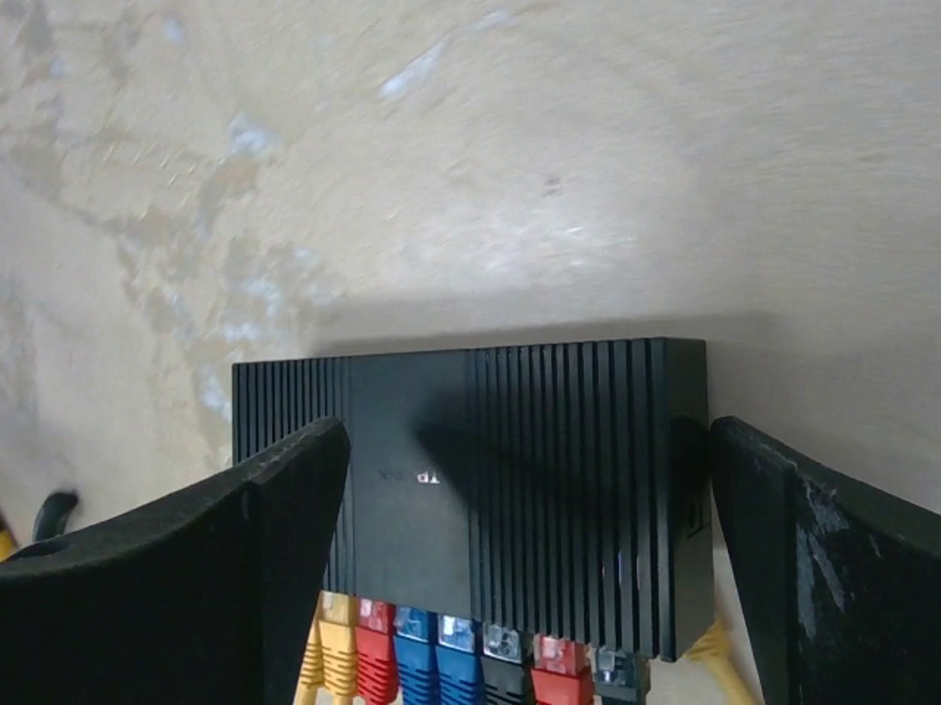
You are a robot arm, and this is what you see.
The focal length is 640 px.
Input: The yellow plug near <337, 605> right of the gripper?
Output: No
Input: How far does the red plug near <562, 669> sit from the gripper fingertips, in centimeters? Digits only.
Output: 4.7
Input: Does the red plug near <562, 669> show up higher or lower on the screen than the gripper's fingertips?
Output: Lower
